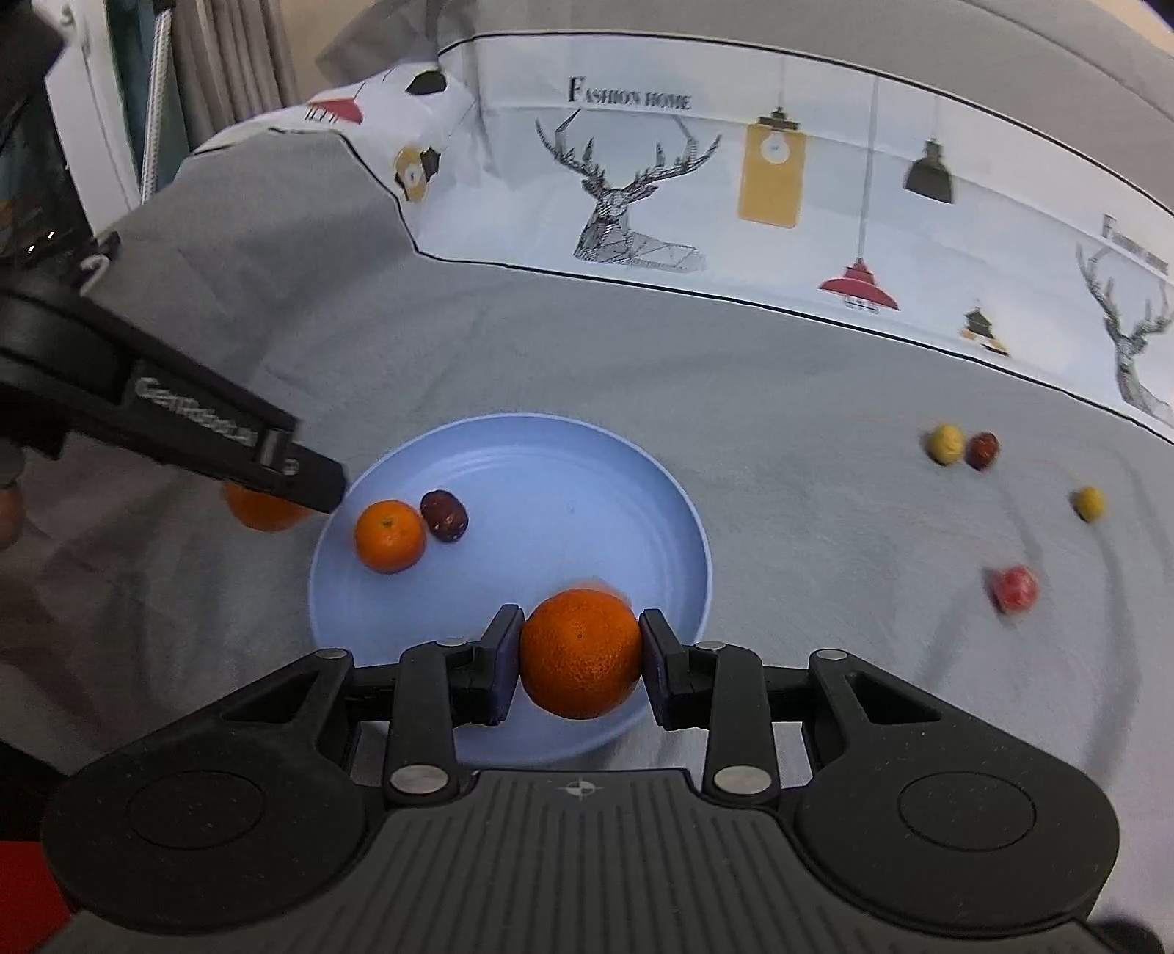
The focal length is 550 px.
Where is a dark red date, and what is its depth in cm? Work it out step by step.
Location: (443, 516)
Endpoints: (433, 491), (457, 540)
Size in the image = sqrt((457 - 433)**2 + (540 - 491)**2) = 55 px
Real size ~ 2.9 cm
Distance from the camera = focal length * real size / size in the image = 550 * 2.9 / 55 = 29.0 cm
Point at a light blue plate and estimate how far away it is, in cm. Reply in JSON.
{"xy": [557, 475], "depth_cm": 31.5}
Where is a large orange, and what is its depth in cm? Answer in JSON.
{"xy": [579, 652], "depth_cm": 12.1}
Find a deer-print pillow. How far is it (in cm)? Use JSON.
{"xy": [734, 169], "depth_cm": 47.1}
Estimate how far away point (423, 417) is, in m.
0.36
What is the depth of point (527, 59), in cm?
44.9
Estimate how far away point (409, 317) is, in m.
0.42
